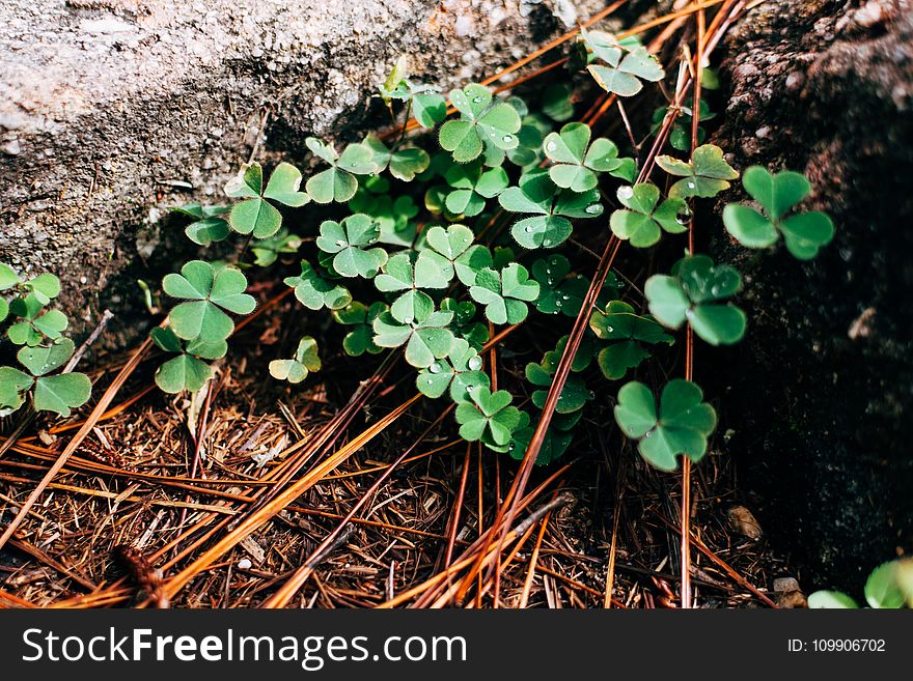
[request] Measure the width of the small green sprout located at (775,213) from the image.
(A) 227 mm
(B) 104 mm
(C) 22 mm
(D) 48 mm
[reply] C
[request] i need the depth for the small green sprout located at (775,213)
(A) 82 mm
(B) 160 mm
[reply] B
